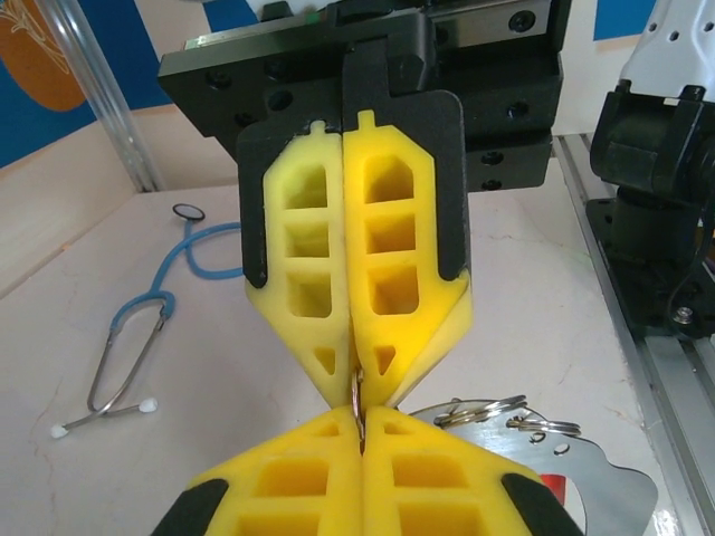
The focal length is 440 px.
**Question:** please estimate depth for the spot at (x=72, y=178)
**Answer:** 71.3 cm

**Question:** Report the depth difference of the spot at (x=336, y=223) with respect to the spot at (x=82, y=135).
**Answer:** -63.7 cm

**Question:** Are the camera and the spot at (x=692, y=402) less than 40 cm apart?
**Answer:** Yes

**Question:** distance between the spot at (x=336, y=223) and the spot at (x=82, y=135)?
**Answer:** 81.4 cm

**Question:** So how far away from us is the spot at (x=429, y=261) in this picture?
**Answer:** 9.0 cm

